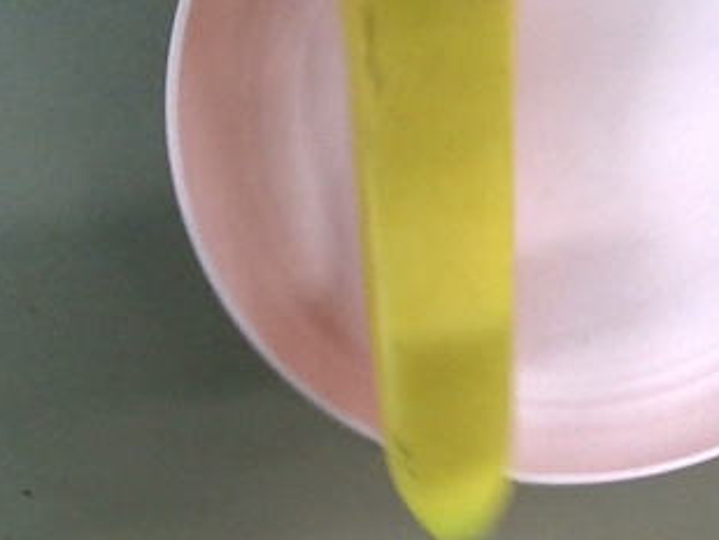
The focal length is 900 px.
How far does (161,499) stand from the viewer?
0.319 m

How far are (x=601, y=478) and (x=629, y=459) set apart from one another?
13mm

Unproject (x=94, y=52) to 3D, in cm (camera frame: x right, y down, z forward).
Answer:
(-6.8, -5.6, 24.7)

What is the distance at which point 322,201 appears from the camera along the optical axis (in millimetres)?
245

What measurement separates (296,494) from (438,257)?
166 mm

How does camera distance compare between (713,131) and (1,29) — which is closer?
(713,131)

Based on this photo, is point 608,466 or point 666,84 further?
point 608,466

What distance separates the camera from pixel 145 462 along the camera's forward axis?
0.312 m

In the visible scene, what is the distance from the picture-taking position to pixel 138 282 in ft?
0.915

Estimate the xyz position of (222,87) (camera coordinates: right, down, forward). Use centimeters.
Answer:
(-3.3, -4.5, 23.0)

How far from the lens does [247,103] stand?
0.233 m

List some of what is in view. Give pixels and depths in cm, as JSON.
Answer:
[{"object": "banana", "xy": [429, 133], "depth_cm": 16.0}]

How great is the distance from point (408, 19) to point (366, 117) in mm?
21

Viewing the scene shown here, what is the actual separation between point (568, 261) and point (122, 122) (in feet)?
0.419

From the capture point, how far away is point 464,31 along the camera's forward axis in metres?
0.152

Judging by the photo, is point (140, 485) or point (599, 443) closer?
point (599, 443)

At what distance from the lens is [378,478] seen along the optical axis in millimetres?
303

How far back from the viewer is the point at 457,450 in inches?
8.16
